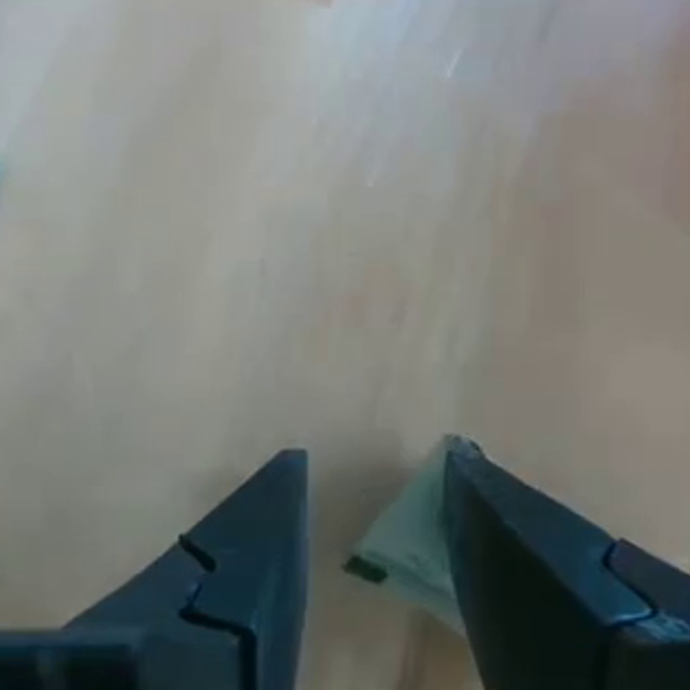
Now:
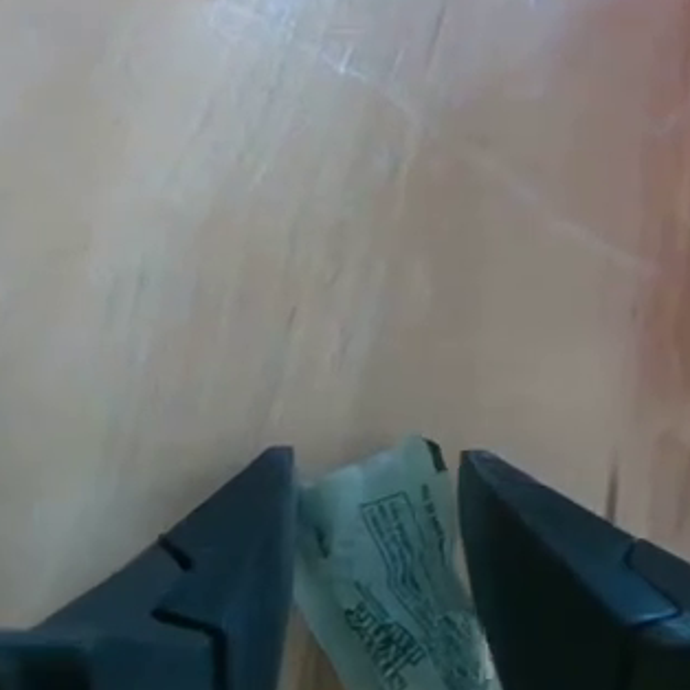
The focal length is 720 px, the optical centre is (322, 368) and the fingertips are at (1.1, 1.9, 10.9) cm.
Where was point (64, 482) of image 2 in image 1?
[192, 468]
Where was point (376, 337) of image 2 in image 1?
[479, 339]
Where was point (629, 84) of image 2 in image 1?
out of view
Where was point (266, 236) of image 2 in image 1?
[376, 239]
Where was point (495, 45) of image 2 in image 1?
[600, 54]
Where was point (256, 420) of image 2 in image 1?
[364, 416]
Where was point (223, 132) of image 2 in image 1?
[337, 136]
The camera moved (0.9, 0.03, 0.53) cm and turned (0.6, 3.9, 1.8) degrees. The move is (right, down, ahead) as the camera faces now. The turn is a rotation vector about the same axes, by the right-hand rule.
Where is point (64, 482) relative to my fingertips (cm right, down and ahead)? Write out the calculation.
In image 1: (192, 468)
Lens distortion: small
Corrected for the turn = (192, 468) rotated by (-0.6, -3.9, -1.8) degrees = (144, 482)
Shift in x = 144 − 64 = 80 px
Pixels from centre = 144 − 322 = -178 px
Depth = (focal length × move right − pixels from centre × move ahead) / shift = (720 × 0.9 − (-178) × 0.53) / 80 = (648 − (-94.34)) / 80 = 742.34 / 80 = 9.3 cm
Right of the camera = (x − centre x) × depth / focal length = (64 − 322) × 9.3 / 720 = -3.3 cm
Down from the camera = (y − centre y) × depth / focal length = (482 − 368) × 9.3 / 720 = 1.5 cm
From the fingertips = (right, down, depth) − fingertips = (-3.3, 1.5, 9.3) − (1.1, 1.9, 10.9) = (-4.4, -0.4, -1.6) cm
Between the fingers? maybe
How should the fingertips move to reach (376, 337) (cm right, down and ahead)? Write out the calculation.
In image 1: (479, 339)
Lens distortion: small
Corrected for the turn = (479, 339) rotated by (-0.6, -3.9, -1.8) degrees = (427, 343)
Shift in x = 427 − 376 = 51 px
Pixels from centre = 427 − 322 = 105 px
Depth = (focal length × move right − pixels from centre × move ahead) / shift = (720 × 0.9 − 105 × 0.53) / 51 = (648 − 55.65) / 51 = 592.35 / 51 = 11.6 cm
Right of the camera = (x − centre x) × depth / focal length = (376 − 322) × 11.6 / 720 = 0.9 cm
Down from the camera = (y − centre y) × depth / focal length = (337 − 368) × 11.6 / 720 = -0.5 cm
From the fingertips = (right, down, depth) − fingertips = (0.9, -0.5, 11.6) − (1.1, 1.9, 10.9) = (-0.2, -2.4, 0.7) cm
Between the fingers? no
